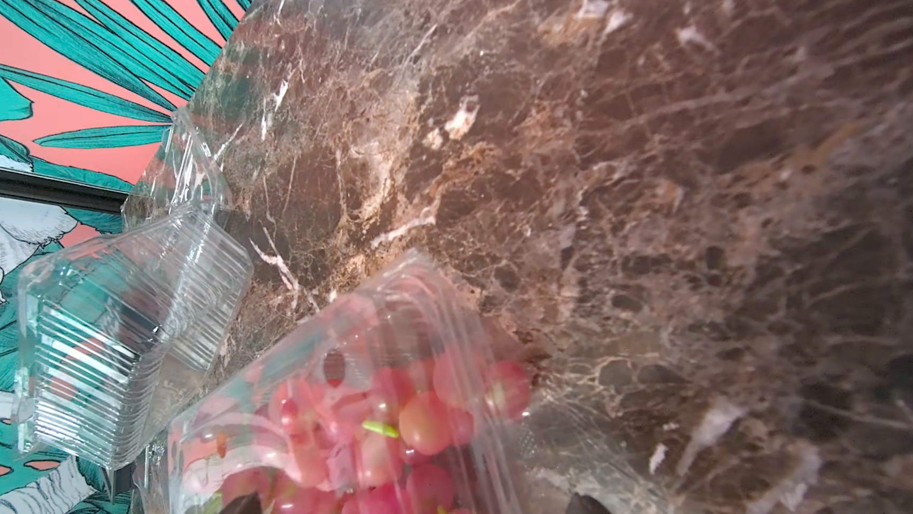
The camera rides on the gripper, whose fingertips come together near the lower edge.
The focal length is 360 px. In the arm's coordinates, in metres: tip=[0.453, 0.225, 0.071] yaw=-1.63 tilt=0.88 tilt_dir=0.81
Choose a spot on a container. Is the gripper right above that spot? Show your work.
Container: pixel (118, 356)
Spot straight below the gripper: (509, 461)
Offset right in the image ≈ -0.185 m
Offset up in the image ≈ 0.031 m
Image right, in the arm's axes = (cos(yaw), sin(yaw)) = (cos(-1.63), sin(-1.63)) = (-0.059, -0.998)
Image up, in the arm's axes = (-sin(yaw), cos(yaw)) = (0.998, -0.059)
Move = offset right × image right + offset up × image up = -0.185 × (-0.059, -0.998) + 0.031 × (0.998, -0.059) = (0.042, 0.183) m
Target = tip + move = (0.453, 0.225) + (0.042, 0.183) = (0.495, 0.408) m
Length of the move = √(0.042² + 0.183²) = 0.188 m
Lined up (within 0.02 m)? 0.188 ≥ 0.02, so no
